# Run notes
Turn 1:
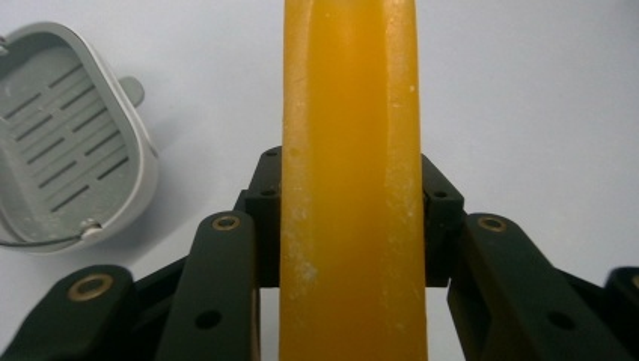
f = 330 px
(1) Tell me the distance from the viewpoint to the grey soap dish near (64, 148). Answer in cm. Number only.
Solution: 18.2
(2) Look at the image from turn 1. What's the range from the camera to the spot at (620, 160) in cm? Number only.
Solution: 26.3
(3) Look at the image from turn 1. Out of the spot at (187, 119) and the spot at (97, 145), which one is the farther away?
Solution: spot at (187, 119)
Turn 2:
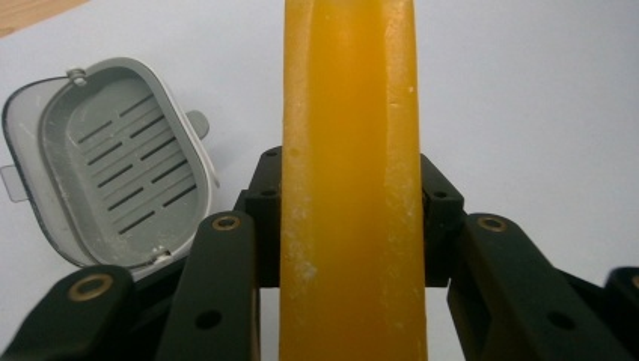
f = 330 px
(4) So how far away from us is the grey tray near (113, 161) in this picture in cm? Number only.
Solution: 19.8
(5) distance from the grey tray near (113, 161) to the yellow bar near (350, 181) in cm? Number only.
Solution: 18.2
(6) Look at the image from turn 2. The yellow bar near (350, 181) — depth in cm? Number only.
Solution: 7.3
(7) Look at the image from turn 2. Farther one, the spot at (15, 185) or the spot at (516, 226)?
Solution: spot at (15, 185)
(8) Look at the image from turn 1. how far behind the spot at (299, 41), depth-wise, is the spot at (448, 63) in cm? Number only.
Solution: 18.9
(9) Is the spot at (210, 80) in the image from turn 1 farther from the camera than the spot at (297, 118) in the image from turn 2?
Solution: Yes
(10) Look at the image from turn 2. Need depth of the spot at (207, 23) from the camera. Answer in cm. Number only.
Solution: 26.5
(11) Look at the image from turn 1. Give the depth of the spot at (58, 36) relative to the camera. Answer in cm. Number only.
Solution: 18.0
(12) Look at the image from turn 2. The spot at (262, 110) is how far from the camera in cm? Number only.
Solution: 25.1
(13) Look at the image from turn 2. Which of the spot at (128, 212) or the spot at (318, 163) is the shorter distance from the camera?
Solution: spot at (318, 163)
